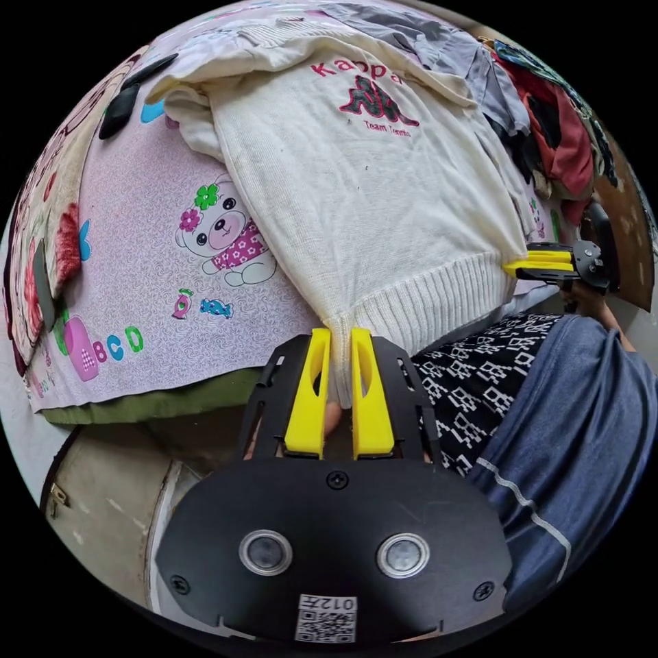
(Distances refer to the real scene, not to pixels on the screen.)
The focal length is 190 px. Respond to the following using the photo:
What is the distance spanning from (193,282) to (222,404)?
0.153 meters

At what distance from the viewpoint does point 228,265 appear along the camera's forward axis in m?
0.179

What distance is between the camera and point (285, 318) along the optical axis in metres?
0.202

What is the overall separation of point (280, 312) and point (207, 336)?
90mm

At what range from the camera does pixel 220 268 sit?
0.586ft

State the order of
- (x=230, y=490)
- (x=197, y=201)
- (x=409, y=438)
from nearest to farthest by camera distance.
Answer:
1. (x=230, y=490)
2. (x=409, y=438)
3. (x=197, y=201)

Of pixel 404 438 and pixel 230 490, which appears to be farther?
pixel 404 438

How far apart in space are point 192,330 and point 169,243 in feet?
0.350

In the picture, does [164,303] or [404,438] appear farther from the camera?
[164,303]

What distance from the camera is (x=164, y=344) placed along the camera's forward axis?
180 mm

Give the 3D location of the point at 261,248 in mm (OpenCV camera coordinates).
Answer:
(-73, -88, 179)

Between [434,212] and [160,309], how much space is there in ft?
1.171

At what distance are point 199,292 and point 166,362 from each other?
9.7cm

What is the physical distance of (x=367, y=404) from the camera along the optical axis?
0.254 feet

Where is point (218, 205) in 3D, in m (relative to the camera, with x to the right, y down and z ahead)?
(-0.122, -0.138, 0.159)

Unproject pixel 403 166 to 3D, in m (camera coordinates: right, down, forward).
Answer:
(0.085, -0.200, 0.170)

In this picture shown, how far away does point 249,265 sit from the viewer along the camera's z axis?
18.3 cm

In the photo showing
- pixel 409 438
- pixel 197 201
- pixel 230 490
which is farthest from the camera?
pixel 197 201

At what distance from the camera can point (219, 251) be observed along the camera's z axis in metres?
0.173

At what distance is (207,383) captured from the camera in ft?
0.675

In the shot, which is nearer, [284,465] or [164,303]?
[284,465]

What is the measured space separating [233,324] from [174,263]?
10.4 cm

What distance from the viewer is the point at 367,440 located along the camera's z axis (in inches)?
2.54
